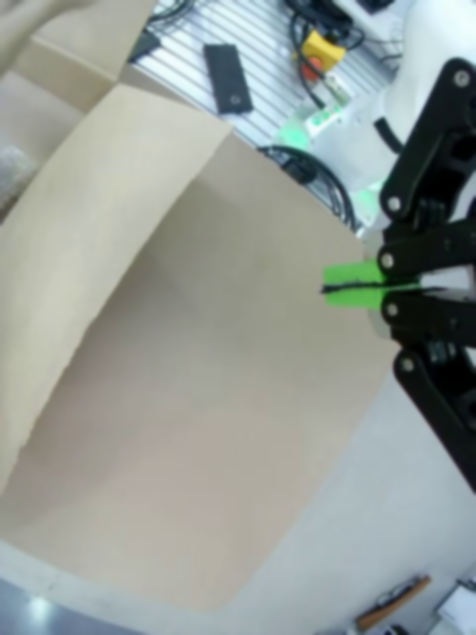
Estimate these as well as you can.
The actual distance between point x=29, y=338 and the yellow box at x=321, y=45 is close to 654 millimeters.
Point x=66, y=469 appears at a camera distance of 357 millimeters.
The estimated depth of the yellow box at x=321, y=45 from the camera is 502 millimeters.
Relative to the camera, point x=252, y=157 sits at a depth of 404 millimeters.
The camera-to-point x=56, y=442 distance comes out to 353 millimeters.
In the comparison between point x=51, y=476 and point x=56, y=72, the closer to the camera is point x=56, y=72.
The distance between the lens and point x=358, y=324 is 465 millimeters.
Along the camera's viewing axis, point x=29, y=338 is 216 millimeters out.
